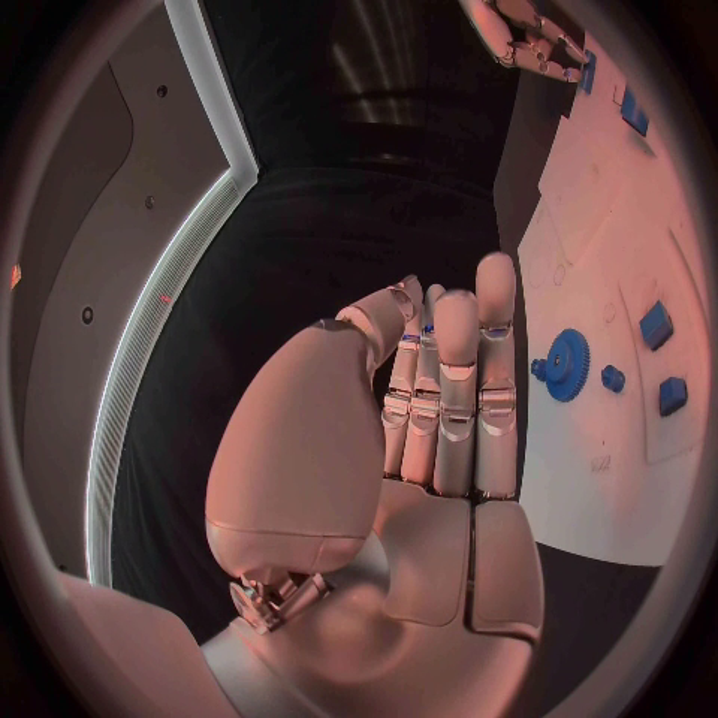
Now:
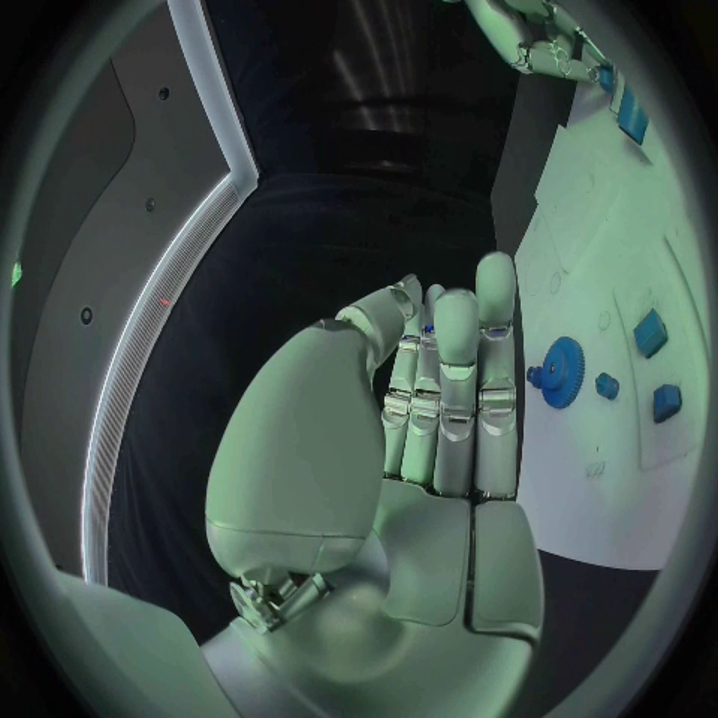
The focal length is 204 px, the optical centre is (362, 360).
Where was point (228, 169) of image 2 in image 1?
[227, 165]
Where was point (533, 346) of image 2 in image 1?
[537, 338]
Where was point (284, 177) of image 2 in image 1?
[285, 172]
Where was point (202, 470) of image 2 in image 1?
[205, 466]
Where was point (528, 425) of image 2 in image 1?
[532, 419]
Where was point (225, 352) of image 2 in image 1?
[226, 348]
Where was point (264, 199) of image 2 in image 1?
[264, 194]
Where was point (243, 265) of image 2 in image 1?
[243, 261]
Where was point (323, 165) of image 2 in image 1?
[324, 159]
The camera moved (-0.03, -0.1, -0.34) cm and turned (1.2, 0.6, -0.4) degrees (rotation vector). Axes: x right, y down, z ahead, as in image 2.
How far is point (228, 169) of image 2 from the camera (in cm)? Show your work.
Same point in image 1: (227, 165)
Lens distortion: too large to triangulate
Depth by eye: about 98.8 cm
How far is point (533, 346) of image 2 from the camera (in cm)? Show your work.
Same point in image 1: (537, 338)
Lens distortion: too large to triangulate
Depth by eye: about 20.7 cm
